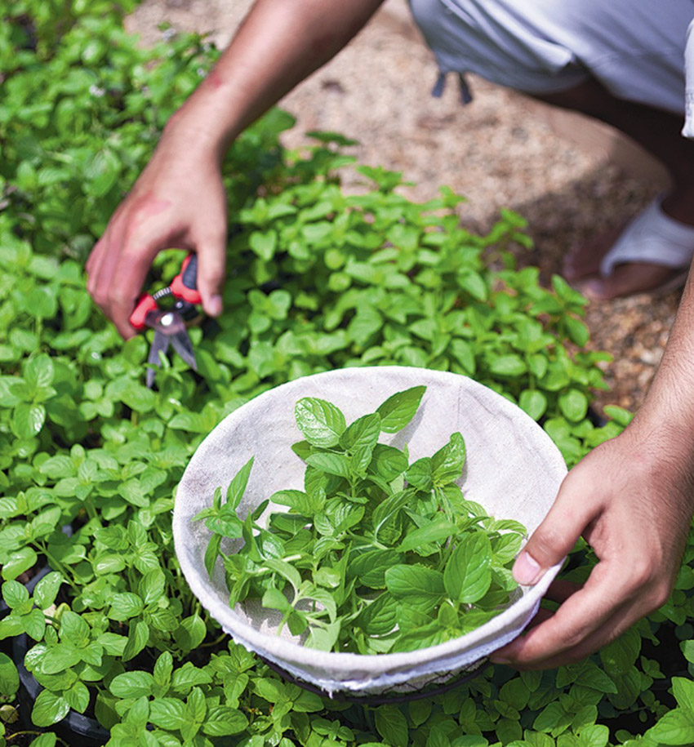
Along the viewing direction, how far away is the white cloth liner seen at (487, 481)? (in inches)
~31 inches
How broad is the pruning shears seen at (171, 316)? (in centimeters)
~5 centimeters
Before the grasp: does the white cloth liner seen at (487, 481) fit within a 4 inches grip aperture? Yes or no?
no
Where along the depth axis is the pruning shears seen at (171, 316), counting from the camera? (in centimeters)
~90 centimeters
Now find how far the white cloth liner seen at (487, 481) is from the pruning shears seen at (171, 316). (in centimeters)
~28 centimeters
